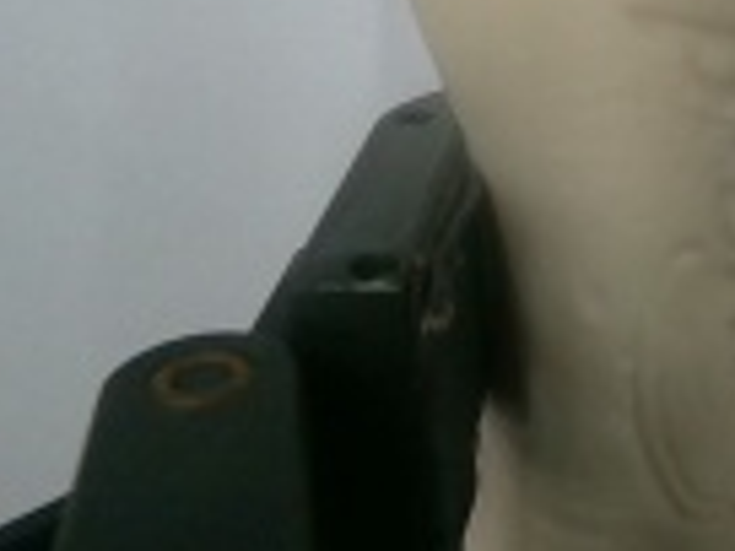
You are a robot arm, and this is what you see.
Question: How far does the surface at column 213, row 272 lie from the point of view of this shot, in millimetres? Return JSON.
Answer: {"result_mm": 227}

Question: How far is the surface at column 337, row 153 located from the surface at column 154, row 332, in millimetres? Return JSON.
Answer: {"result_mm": 48}

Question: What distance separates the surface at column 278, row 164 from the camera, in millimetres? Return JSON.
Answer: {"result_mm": 221}

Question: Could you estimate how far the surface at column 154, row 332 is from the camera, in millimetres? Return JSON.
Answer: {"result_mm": 231}

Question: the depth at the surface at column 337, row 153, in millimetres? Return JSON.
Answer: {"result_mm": 219}

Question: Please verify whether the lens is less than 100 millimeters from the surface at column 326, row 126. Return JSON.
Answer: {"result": false}

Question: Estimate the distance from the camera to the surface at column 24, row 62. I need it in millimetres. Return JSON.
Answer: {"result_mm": 220}

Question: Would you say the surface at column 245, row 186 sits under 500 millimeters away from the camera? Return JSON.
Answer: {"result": true}

